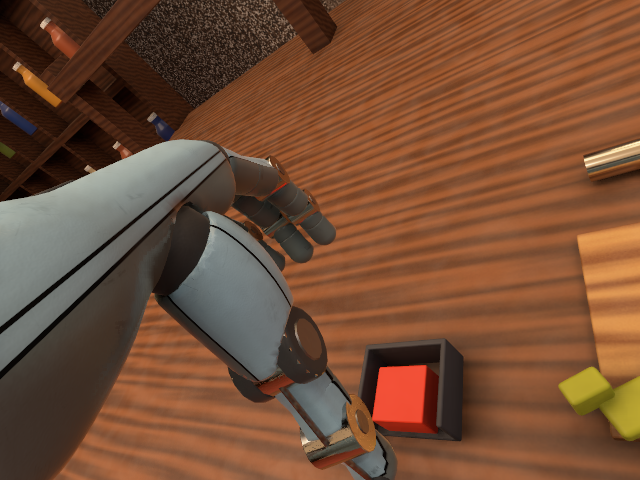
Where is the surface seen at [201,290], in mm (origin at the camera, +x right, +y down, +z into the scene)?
(-30, 13, 103)

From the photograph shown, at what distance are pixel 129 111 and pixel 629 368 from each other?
7.324 ft

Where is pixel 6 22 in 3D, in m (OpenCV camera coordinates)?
(-1.346, -0.934, 1.767)

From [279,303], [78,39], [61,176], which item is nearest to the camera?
[279,303]

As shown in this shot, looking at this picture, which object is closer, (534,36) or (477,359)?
(477,359)

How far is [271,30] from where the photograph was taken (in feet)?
8.711

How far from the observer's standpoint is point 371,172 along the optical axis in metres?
0.673

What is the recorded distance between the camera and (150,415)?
65.9 centimetres

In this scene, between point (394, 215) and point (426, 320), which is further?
point (394, 215)

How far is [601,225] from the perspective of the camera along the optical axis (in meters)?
0.379

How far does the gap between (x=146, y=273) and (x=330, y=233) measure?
0.165 metres

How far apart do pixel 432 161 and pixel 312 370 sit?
0.521 m

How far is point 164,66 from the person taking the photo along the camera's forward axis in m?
3.065

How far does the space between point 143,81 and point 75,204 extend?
2006mm

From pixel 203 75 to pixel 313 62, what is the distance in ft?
7.012

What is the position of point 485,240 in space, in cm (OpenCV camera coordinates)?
(18.1, 0.1, 45.1)

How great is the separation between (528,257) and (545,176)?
0.106 meters

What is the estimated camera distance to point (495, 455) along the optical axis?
0.324 m

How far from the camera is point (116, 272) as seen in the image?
2.87 inches

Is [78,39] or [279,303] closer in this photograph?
[279,303]

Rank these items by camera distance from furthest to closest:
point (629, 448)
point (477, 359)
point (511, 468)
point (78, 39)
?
point (78, 39), point (477, 359), point (511, 468), point (629, 448)

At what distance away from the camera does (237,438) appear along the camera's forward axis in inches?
20.04

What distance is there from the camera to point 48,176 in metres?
2.679
